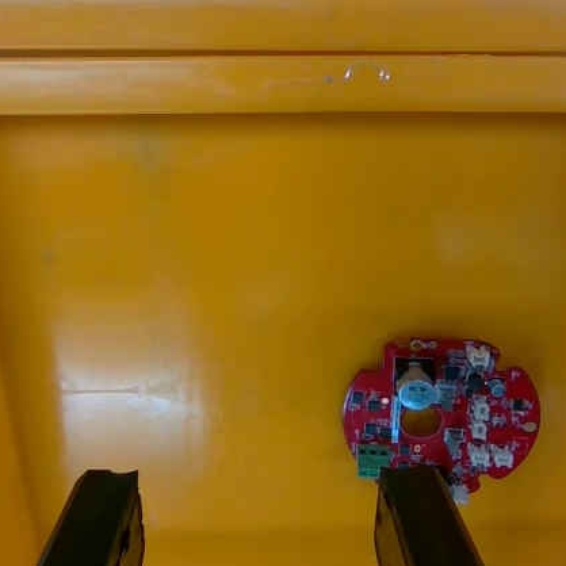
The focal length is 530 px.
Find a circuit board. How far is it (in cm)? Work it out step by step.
Position in the image: (458, 409)
Opposite edges: (348, 390), (534, 438)
Span in pixels = sqrt((534 - 348)^2 + (438 - 390)^2) = 192 px
Physical span: about 8.9 cm
Depth = focal length * physical span / span in pixels = 530 * 8.9 / 192 = 24.6 cm
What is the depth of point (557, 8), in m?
0.137
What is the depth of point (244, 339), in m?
0.241
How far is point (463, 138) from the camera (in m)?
0.212
